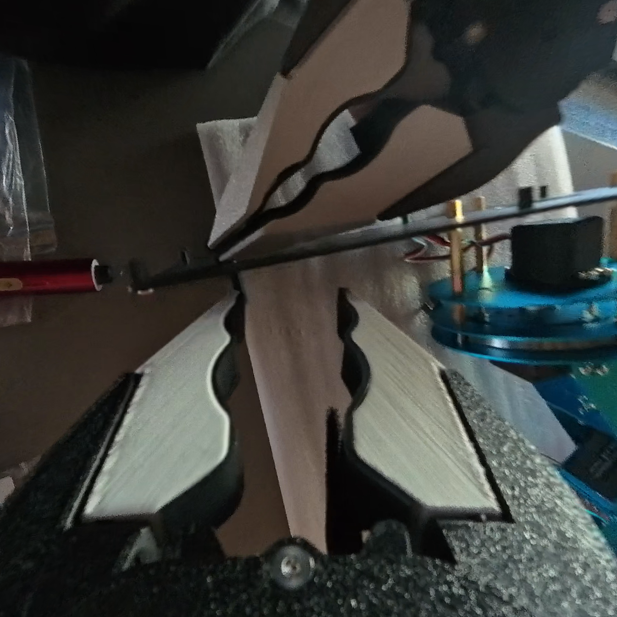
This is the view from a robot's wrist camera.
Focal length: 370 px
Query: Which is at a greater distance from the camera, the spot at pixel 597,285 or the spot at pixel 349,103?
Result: The spot at pixel 597,285
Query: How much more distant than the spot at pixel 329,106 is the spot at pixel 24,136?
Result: About 9.3 cm
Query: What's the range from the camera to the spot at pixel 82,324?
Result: About 22.1 cm
